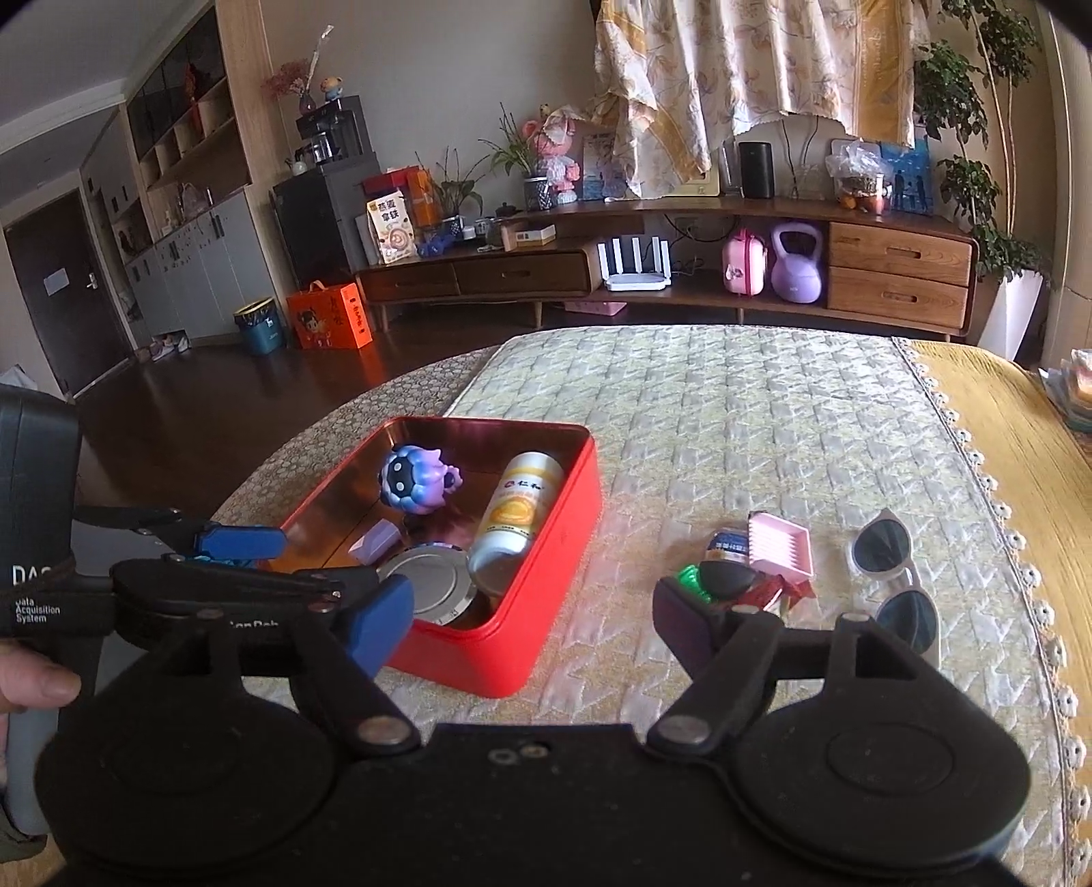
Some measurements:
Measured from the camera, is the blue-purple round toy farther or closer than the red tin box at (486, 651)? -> farther
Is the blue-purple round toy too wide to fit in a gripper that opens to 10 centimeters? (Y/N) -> N
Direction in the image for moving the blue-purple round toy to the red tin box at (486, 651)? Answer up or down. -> down
